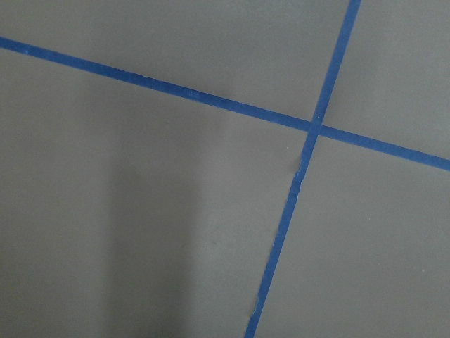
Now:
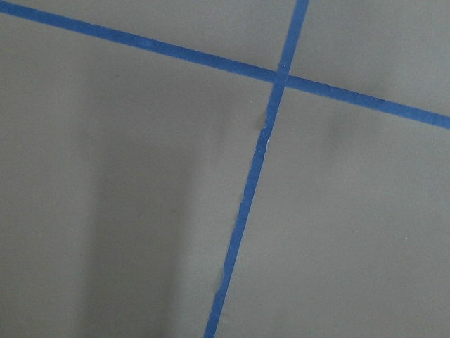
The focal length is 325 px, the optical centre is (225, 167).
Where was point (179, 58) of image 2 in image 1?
[223, 108]
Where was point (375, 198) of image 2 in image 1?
[397, 235]
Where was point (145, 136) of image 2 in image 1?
[191, 177]
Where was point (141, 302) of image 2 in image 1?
[182, 324]
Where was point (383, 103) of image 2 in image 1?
[406, 151]
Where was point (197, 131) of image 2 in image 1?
[237, 173]
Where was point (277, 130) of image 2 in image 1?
[310, 173]
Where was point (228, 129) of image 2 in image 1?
[266, 171]
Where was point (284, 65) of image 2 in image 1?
[318, 116]
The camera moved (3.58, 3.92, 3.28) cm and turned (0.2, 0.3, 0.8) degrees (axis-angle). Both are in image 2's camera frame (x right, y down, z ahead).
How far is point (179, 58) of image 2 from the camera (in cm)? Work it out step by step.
Same point in image 1: (223, 108)
Lens distortion: small
Without the rotation = (223, 108) rotated by (-0.2, -0.3, -0.8) degrees = (220, 109)
Shift in y = 109 − 58 = 51 px
Pixels from centre = 109 − 167 = -58 px
Depth = (focal length × move down − pixels from centre × move ahead) / shift = (325 × 3.92 − (-58) × 3.28) / 51 = (1274 − (-190.24)) / 51 = 1464.24 / 51 = 28.7 cm
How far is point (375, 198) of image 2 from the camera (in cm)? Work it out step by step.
Same point in image 1: (397, 235)
Lens distortion: small
Without the rotation = (397, 235) rotated by (-0.2, -0.3, -0.8) degrees = (396, 234)
Shift in y = 234 − 198 = 36 px
Pixels from centre = 234 − 167 = 67 px
Depth = (focal length × move down − pixels from centre × move ahead) / shift = (325 × 3.92 − 67 × 3.28) / 36 = (1274 − 219.76) / 36 = 1054.24 / 36 = 29.3 cm
